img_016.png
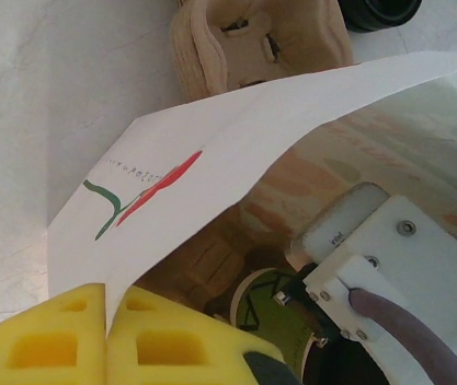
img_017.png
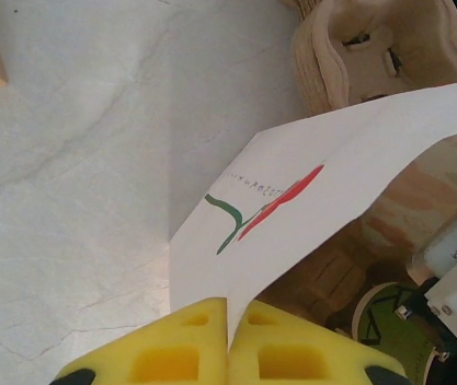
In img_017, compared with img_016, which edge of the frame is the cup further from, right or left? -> Left
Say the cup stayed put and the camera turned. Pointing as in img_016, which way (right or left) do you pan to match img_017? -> Left
